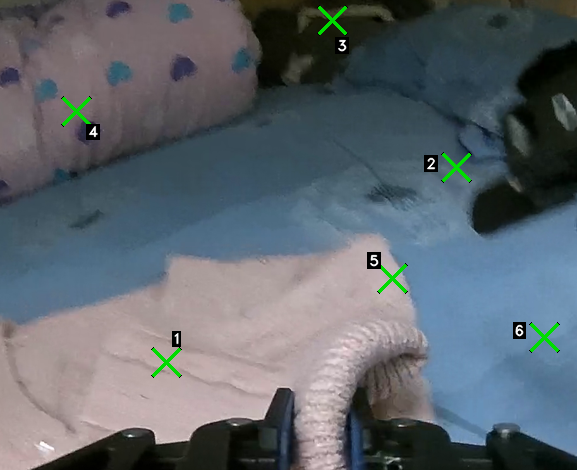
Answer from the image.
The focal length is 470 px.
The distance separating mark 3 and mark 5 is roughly 0.98 meters.
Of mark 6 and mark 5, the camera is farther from mark 5.
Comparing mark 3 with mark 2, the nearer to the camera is mark 2.
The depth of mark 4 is 0.70 meters.
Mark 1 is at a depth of 0.24 meters.
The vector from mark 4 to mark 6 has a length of 0.72 meters.
